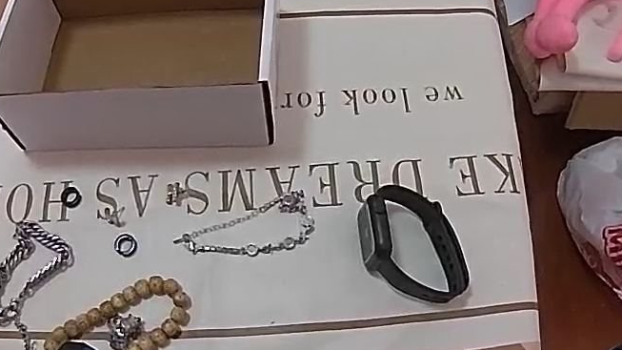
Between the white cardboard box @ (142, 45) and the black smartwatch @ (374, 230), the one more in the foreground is the black smartwatch.
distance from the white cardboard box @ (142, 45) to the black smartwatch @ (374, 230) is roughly 0.22 m
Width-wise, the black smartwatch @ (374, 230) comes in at 0.08 m.
